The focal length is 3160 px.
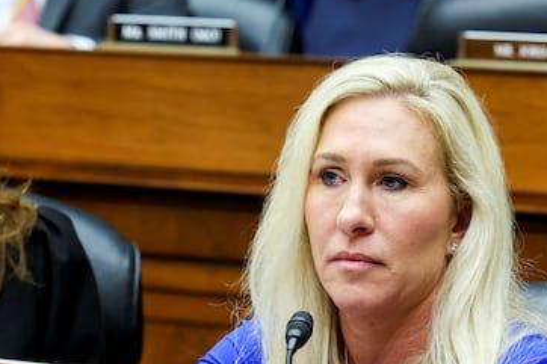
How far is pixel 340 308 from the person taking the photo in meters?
3.74

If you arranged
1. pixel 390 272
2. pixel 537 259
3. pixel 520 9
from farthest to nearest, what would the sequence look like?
1. pixel 520 9
2. pixel 537 259
3. pixel 390 272

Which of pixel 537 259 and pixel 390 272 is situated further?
pixel 537 259

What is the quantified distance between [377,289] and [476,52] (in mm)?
1864

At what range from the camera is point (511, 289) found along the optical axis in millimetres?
3772

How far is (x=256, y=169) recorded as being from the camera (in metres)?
5.46

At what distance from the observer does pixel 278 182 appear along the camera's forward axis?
384 centimetres

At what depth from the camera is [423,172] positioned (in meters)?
3.70

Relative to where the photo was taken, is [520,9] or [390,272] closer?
[390,272]

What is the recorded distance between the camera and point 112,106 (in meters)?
5.66

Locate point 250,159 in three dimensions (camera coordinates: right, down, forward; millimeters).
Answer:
(-41, -39, 5482)

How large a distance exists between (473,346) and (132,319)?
0.97 m

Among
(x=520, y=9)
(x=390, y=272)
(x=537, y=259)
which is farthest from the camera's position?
(x=520, y=9)

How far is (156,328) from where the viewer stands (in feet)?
18.0

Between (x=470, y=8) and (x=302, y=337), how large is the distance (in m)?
2.99

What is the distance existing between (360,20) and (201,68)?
5.83 feet

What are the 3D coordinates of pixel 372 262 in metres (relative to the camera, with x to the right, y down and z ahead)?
(0.11, 0.09, 3.66)

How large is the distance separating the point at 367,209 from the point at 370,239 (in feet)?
0.12

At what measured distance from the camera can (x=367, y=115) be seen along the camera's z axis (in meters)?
3.75

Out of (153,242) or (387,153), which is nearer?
(387,153)

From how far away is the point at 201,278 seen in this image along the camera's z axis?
5453 mm

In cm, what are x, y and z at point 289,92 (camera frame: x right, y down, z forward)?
(3, -15, 548)

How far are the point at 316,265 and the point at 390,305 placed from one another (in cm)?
10
